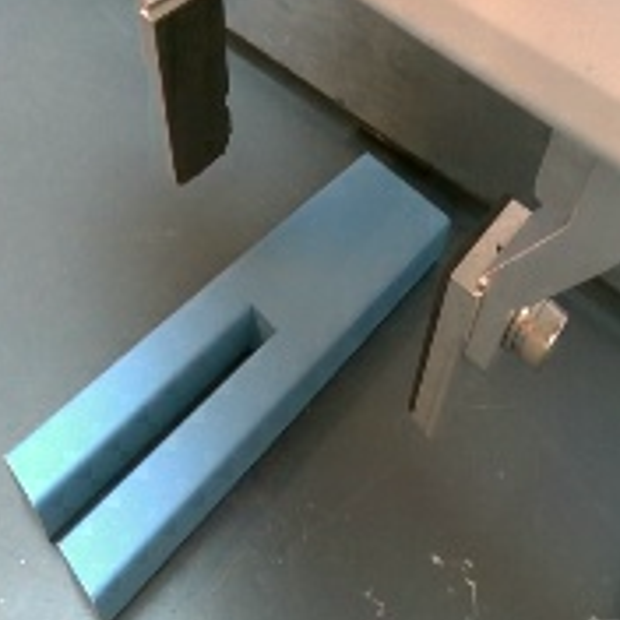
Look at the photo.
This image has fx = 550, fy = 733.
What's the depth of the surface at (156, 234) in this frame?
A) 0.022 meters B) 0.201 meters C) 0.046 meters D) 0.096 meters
B)
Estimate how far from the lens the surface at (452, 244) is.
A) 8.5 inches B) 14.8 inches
A)
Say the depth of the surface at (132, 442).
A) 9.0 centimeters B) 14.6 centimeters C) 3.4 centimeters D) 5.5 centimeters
B)
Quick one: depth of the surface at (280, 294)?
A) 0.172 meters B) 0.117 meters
A)
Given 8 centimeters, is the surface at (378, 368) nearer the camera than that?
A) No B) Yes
A)
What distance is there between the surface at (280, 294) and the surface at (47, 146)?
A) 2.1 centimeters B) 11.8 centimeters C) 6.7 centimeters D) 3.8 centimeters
B)
